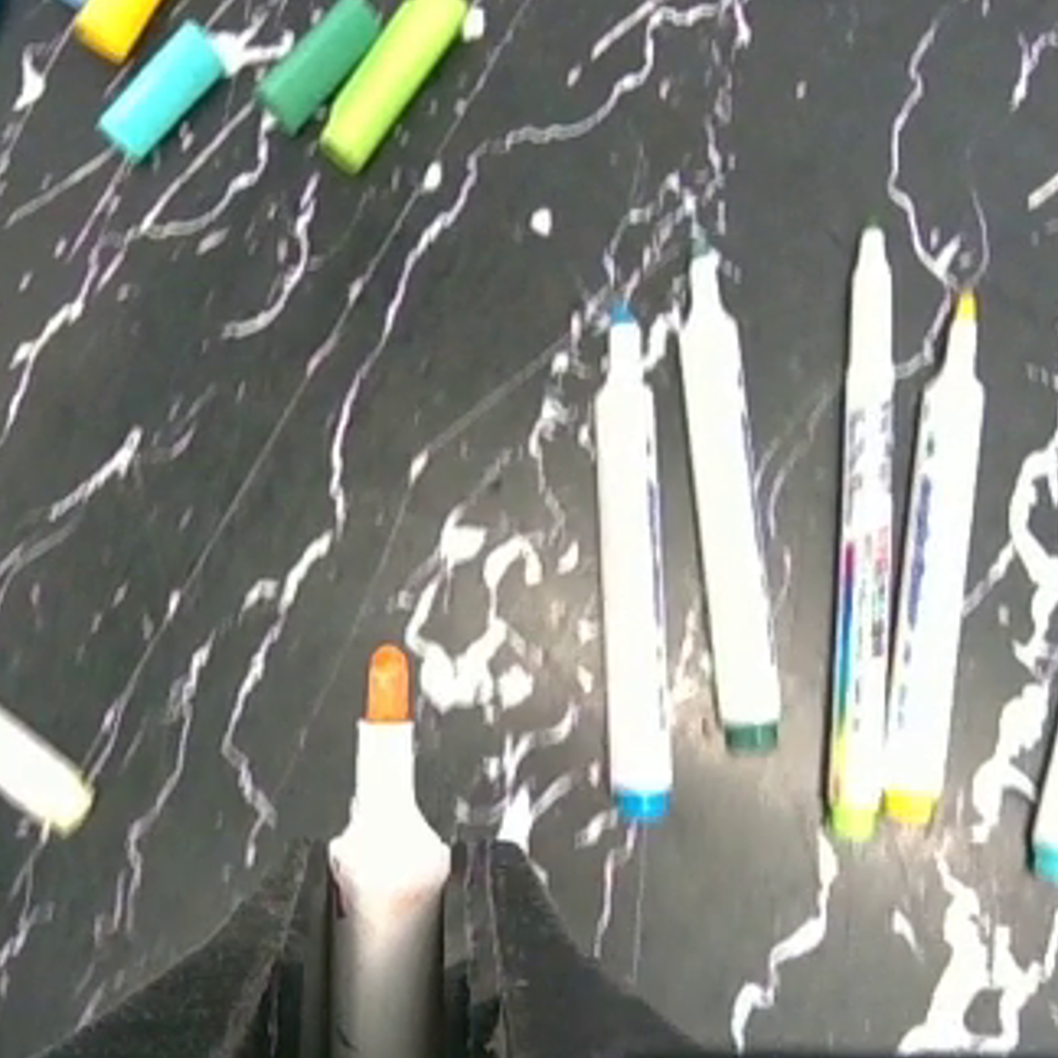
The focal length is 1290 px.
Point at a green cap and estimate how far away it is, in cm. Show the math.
Position in the image: (331, 50)
Endpoints: (272, 115), (371, 6)
Span in pixels = √((371 - 272)² + (115 - 6)²) = 147 px
Real span ≈ 3.2 cm
Distance from the camera = focal length × real span / span in pixels = 1290 × 3.2 / 147 = 28.1 cm
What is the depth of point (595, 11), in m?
0.285
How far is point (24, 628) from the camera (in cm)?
29.2
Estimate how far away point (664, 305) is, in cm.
28.3
